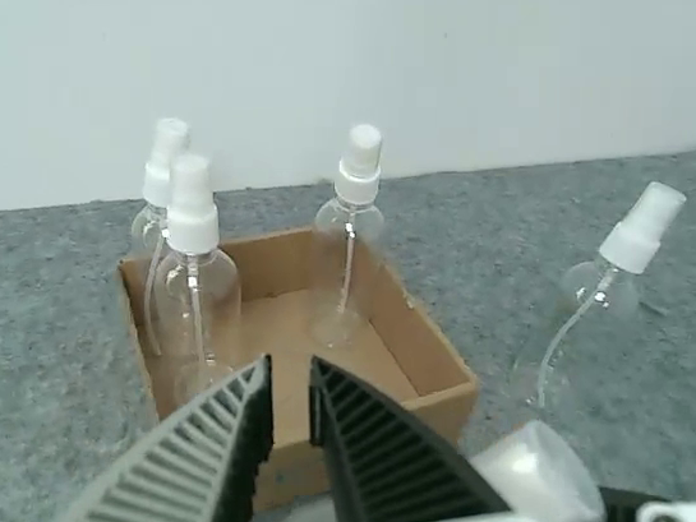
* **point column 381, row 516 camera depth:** 9cm.
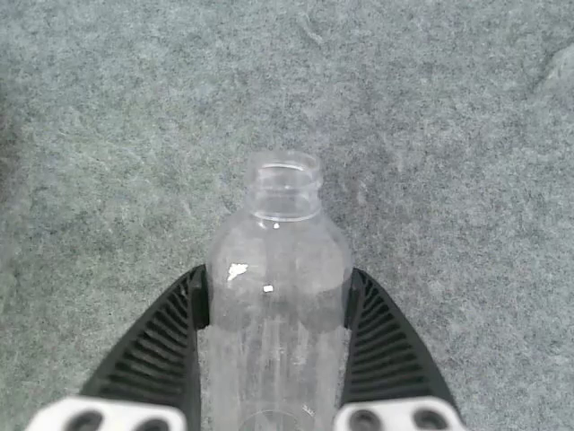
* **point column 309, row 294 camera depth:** 12cm.
